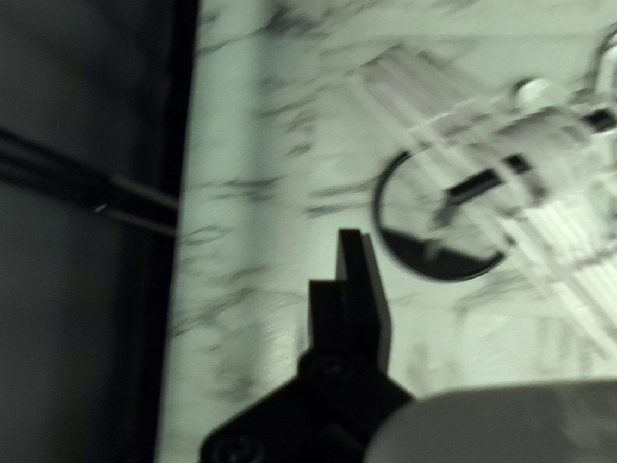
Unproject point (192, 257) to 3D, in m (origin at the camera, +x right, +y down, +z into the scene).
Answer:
(-0.139, 0.031, 0.709)

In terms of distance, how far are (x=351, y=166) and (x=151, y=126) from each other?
0.333 m

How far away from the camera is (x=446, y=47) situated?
0.695m

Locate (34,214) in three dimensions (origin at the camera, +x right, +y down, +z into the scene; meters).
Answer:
(-0.294, -0.018, 0.635)

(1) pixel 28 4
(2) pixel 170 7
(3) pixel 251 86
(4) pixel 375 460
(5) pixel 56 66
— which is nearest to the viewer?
(4) pixel 375 460

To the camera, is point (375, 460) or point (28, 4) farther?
point (28, 4)

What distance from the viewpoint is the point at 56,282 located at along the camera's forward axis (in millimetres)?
668

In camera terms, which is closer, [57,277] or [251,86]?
[57,277]

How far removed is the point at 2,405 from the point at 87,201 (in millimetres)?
258

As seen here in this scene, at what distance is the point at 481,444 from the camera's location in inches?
2.93

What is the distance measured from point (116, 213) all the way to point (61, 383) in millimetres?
231

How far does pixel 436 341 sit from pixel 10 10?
54.7cm

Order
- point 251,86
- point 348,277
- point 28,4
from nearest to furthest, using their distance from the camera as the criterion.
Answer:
point 348,277 → point 28,4 → point 251,86

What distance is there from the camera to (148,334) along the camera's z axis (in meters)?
0.858

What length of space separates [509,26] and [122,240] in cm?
54.9

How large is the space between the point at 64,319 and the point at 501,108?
0.549 meters

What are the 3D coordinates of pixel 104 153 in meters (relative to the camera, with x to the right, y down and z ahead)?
(-0.254, -0.096, 0.743)

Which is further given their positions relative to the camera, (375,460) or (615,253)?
(615,253)

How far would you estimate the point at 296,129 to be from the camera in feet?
2.333

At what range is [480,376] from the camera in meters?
0.634

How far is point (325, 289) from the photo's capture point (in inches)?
5.36

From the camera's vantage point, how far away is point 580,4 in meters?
0.676

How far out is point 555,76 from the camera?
668 mm
